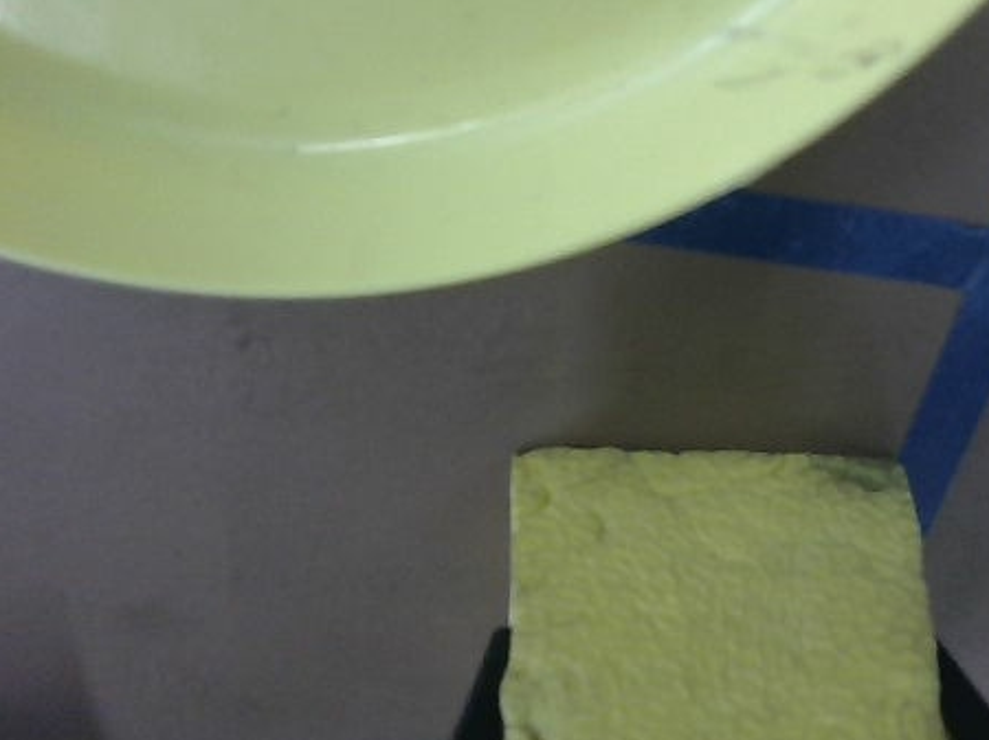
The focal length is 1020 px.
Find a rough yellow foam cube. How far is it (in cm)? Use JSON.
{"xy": [721, 659], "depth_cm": 11.9}
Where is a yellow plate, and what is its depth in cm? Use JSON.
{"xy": [278, 34], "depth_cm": 11.4}
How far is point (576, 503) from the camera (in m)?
0.139
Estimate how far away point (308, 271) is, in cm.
11.2
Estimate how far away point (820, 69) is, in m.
0.105
